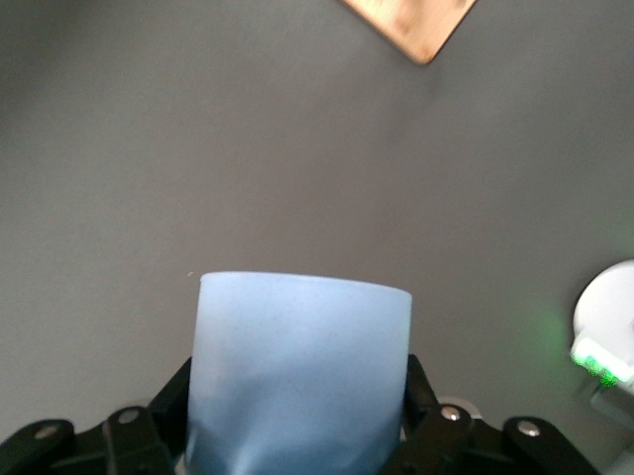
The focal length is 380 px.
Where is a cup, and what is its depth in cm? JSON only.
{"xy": [300, 356], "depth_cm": 10.3}
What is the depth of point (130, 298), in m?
0.549
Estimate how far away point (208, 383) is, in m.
0.113
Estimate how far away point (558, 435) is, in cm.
9.7
